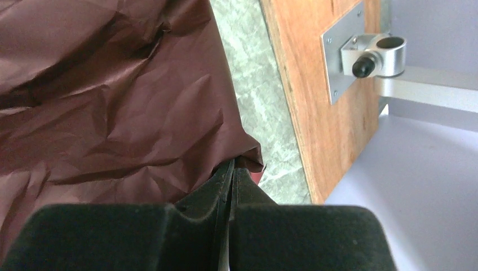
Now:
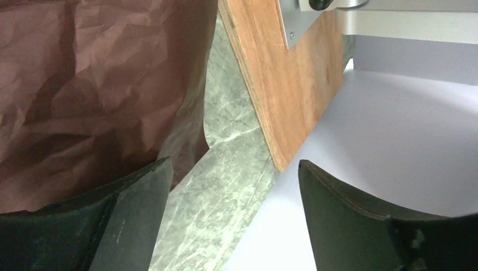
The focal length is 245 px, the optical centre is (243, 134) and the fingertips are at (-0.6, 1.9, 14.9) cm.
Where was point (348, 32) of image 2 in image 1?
[384, 94]
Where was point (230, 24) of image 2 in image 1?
[288, 89]
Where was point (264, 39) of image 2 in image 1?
[313, 98]
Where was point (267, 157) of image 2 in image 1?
[306, 194]
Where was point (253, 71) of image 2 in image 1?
[302, 122]
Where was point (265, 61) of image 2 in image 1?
[313, 115]
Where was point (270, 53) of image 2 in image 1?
[317, 108]
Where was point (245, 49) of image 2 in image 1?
[298, 106]
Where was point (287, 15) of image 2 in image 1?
[332, 77]
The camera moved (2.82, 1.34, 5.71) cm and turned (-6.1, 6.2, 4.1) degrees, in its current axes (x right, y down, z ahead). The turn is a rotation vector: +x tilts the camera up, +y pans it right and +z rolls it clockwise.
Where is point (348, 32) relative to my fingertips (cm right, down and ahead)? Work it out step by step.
Match in image 1: (384, 94)
Lens distortion: small
Corrected for the turn = (384, 94) rotated by (6.1, -6.2, -4.1) degrees = (350, 61)
Disparity in y = 61 - 32 = 29 px
Pixels from centre = 61 - 134 = -73 px
Depth = (focal length * move down - pixels from centre * move ahead) / disparity = (245 * 1.34 - (-73) * 5.71) / 29 = (328.3 - (-416.83)) / 29 = 745.13 / 29 = 25.7 cm
Right of the camera = (x - centre x) * depth / focal length = (348 - 243) * 25.7 / 245 = 11.0 cm
Down from the camera = (y - centre y) * depth / focal length = (32 - 134) * 25.7 / 245 = -10.7 cm
From the fingertips = (right, down, depth) - fingertips = (11.0, -10.7, 25.7) - (-0.6, 1.9, 14.9) = (11.6, -12.6, 10.8) cm
Would the fingertips close on that exact spot? no
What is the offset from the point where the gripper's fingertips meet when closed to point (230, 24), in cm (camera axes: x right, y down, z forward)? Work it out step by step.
Match in image 1: (288, 89)
Lens distortion: small
Corrected for the turn = (288, 89) rotated by (6.1, -6.2, -4.1) degrees = (258, 60)
Disparity in y = 60 - 24 = 36 px
Pixels from centre = 60 - 134 = -74 px
Depth = (focal length * move down - pixels from centre * move ahead) / disparity = (245 * 1.34 - (-74) * 5.71) / 36 = (328.3 - (-422.54)) / 36 = 750.84 / 36 = 20.9 cm
Right of the camera = (x - centre x) * depth / focal length = (230 - 243) * 20.9 / 245 = -1.1 cm
Down from the camera = (y - centre y) * depth / focal length = (24 - 134) * 20.9 / 245 = -9.4 cm
From the fingertips = (right, down, depth) - fingertips = (-1.1, -9.4, 20.9) - (-0.6, 1.9, 14.9) = (-0.5, -11.3, 6.0) cm
Would the fingertips close on that exact spot? no
